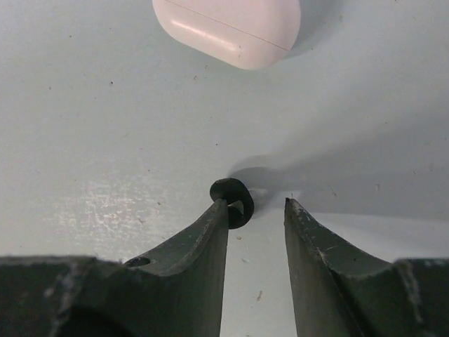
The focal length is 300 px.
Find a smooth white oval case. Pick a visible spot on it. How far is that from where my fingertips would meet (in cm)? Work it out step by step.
Where the fingertips would meet: pixel (256, 204), depth ~ 14.9 cm
Smooth white oval case: pixel (243, 31), depth ~ 11.8 cm
Ahead = object depth - fingertip depth = 11.8 - 14.9 = -3.1 cm
Right of the fingertips ~ -0.5 cm
Down from the fingertips ~ -7.1 cm
Straight-line distance = sqrt(ahead**2 + right**2 + down**2) = sqrt((-3.1)**2 + (-0.5)**2 + (-7.1)**2) = 7.8 cm
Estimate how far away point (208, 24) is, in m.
0.122
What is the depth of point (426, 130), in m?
0.126
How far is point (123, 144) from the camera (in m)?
0.178
